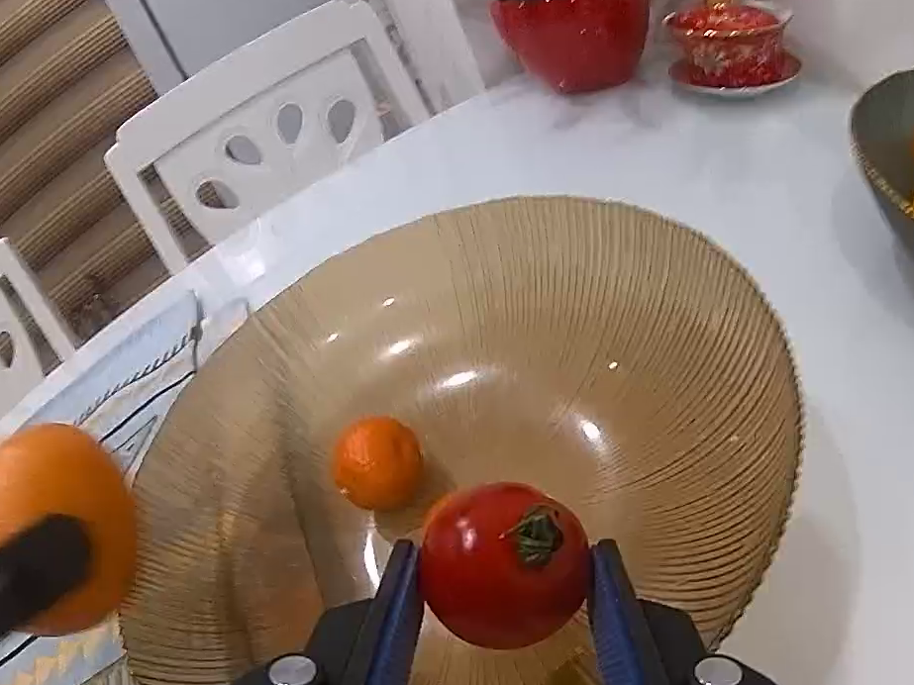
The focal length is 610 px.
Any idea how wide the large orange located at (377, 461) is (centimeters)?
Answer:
Around 4.0 cm.
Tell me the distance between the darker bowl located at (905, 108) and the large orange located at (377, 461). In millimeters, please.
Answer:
Around 352 mm.
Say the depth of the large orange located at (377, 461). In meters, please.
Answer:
Around 0.258 m.
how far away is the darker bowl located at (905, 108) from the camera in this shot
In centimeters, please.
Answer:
Around 27.0 cm.
